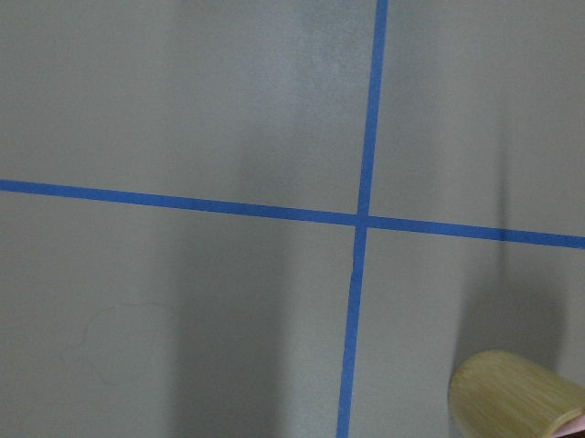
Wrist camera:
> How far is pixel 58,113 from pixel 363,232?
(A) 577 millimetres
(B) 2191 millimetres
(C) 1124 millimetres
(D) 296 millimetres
(D) 296 millimetres
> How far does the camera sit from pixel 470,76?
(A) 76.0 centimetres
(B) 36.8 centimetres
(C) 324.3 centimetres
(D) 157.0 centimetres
(B) 36.8 centimetres
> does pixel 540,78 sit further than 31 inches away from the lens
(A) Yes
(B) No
(B) No
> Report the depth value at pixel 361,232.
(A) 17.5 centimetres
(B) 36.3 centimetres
(B) 36.3 centimetres
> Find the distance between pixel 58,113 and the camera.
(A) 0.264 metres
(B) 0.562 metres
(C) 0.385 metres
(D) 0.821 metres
(C) 0.385 metres
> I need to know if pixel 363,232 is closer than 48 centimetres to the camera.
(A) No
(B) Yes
(B) Yes
